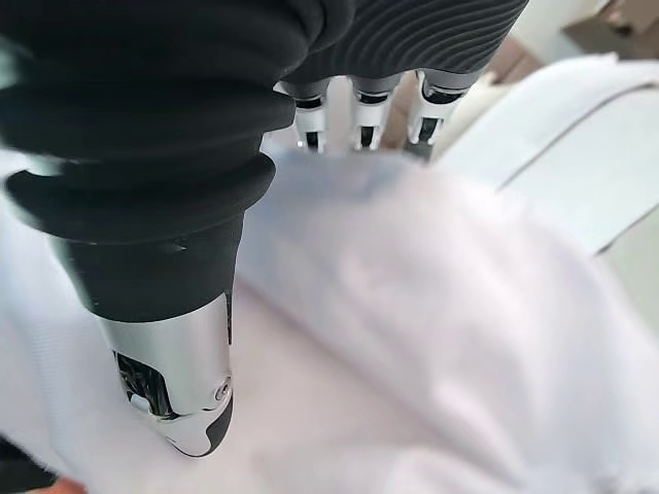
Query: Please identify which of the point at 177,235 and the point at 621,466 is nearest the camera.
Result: point at 177,235
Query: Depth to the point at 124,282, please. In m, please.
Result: 0.082
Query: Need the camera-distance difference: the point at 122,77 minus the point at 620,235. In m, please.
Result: -0.349
